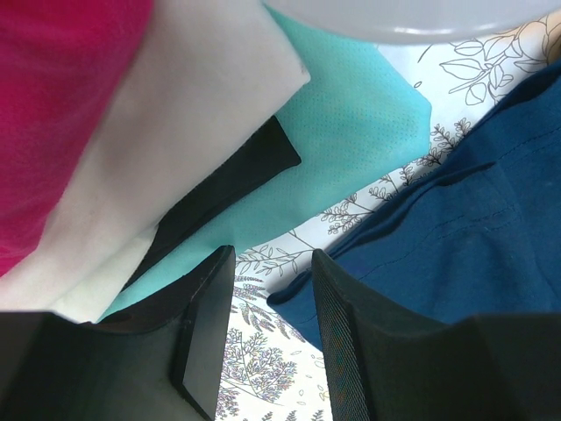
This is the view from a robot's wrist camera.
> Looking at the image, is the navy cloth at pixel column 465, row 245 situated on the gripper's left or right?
Right
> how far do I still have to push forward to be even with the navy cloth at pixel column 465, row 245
1.2 cm
